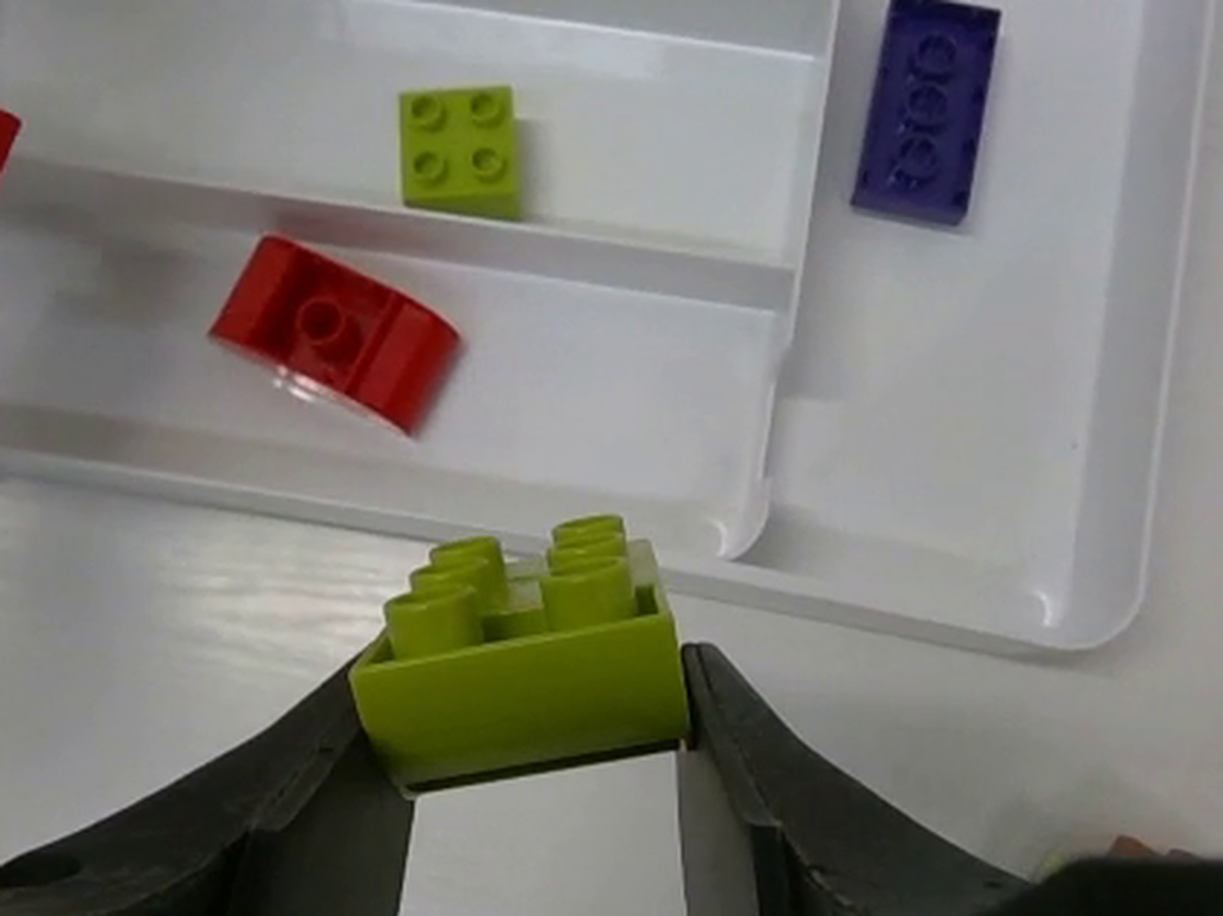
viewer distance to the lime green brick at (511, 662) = 113 mm
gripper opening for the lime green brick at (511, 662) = 33 mm
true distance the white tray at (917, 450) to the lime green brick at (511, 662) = 228 mm
